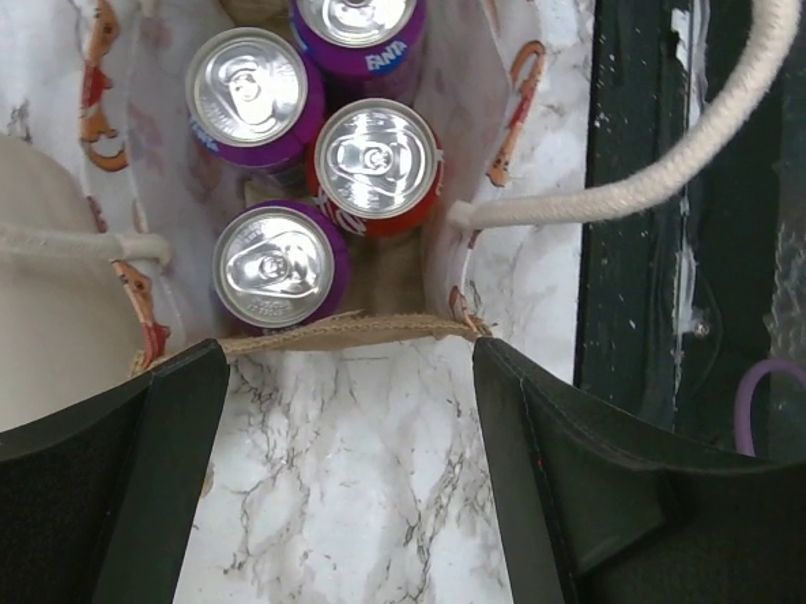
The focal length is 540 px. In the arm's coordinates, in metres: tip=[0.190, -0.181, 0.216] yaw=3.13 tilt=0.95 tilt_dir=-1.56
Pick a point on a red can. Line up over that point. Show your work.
Red can: at (375, 172)
Going straight down, the gripper lands at: (360, 342)
Offset right in the image ≈ 0.005 m
Offset up in the image ≈ 0.074 m
Image right, in the arm's axes = (cos(yaw), sin(yaw)) = (cos(3.13), sin(3.13)) = (-1.000, 0.012)
Image up, in the arm's axes = (-sin(yaw), cos(yaw)) = (-0.012, -1.000)
Move = offset right · image right + offset up · image up = 0.005 · (-1.000, 0.012) + 0.074 · (-0.012, -1.000) = (-0.006, -0.074) m
New position = tip + move = (0.190, -0.181) + (-0.006, -0.074) = (0.184, -0.255) m
Distance to move = √((-0.006)² + (-0.074)²) = 0.074 m
Lined up already (within 0.02 m)? 0.074 ≥ 0.02, so no
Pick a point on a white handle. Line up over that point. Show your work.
White handle: at (662, 174)
Going straight down, the gripper lands at: (360, 342)
Offset right in the image ≈ 0.084 m
Offset up in the image ≈ 0.047 m
Image right, in the arm's axes = (cos(yaw), sin(yaw)) = (cos(3.13), sin(3.13)) = (-1.000, 0.012)
Image up, in the arm's axes = (-sin(yaw), cos(yaw)) = (-0.012, -1.000)
Move = offset right · image right + offset up · image up = 0.084 · (-1.000, 0.012) + 0.047 · (-0.012, -1.000) = (-0.085, -0.046) m
New position = tip + move = (0.190, -0.181) + (-0.085, -0.046) = (0.105, -0.227) m
Distance to move = √((-0.085)² + (-0.046)²) = 0.097 m
Lined up already (within 0.02 m)? 0.097 ≥ 0.02, so no
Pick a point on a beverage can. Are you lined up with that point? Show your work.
Beverage can: at (360, 8)
Going straight down, the gripper lands at: (360, 342)
Offset right in the image ≈ -0.001 m
Offset up in the image ≈ 0.148 m
Image right, in the arm's axes = (cos(yaw), sin(yaw)) = (cos(3.13), sin(3.13)) = (-1.000, 0.012)
Image up, in the arm's axes = (-sin(yaw), cos(yaw)) = (-0.012, -1.000)
Move = offset right · image right + offset up · image up = -0.001 · (-1.000, 0.012) + 0.148 · (-0.012, -1.000) = (-0.001, -0.148) m
New position = tip + move = (0.190, -0.181) + (-0.001, -0.148) = (0.189, -0.329) m
Distance to move = √((-0.001)² + (-0.148)²) = 0.148 m
Lined up (within 0.02 m)? 0.148 ≥ 0.02, so no
